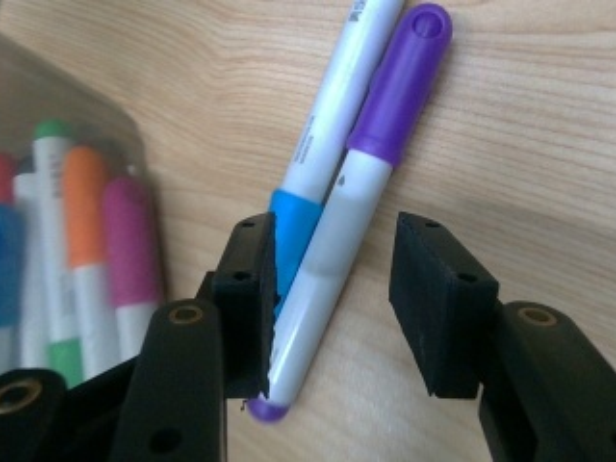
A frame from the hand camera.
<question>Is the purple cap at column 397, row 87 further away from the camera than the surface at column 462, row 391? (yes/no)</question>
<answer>yes</answer>
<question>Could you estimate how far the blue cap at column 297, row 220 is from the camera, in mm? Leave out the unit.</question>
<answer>128</answer>
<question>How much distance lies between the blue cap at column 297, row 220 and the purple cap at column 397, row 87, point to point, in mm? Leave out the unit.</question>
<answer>48</answer>
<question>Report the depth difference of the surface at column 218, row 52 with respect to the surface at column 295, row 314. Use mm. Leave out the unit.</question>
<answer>34</answer>
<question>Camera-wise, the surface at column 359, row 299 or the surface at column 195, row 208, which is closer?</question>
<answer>surface at column 359, row 299</answer>
